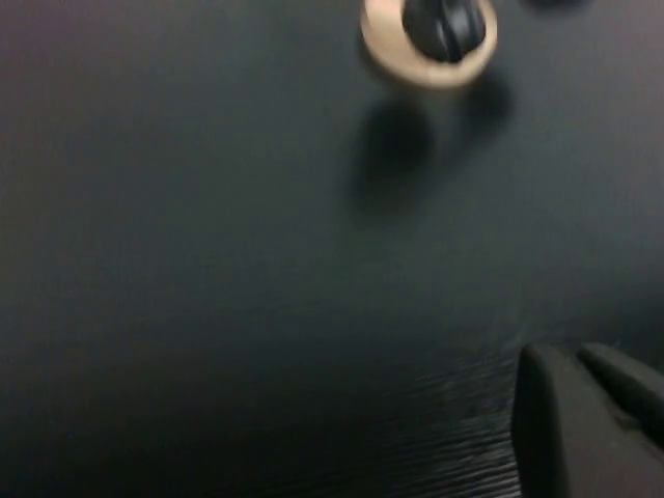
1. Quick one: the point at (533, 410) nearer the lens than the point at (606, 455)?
no
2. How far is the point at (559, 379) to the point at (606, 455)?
about 22 mm
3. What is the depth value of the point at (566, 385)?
about 98 mm
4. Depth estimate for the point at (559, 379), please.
about 100 mm
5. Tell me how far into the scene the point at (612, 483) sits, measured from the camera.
about 72 mm
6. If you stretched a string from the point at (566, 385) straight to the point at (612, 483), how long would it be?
about 27 mm
